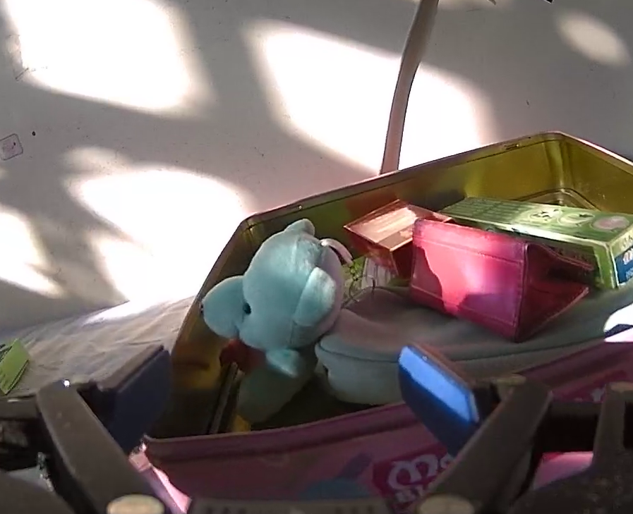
distance camera to the surface at 616,489:
5.7 centimeters
the surface at 375,309 z distance from camera:
32.6 centimeters
depth reading for the surface at 380,129:
49.4 centimeters
the surface at 499,286 depth:
25.2 centimeters
proximity winner the surface at 437,402 vs the surface at 286,479:
the surface at 437,402
real distance the surface at 616,489 to the surface at 547,249:
20.5 centimeters
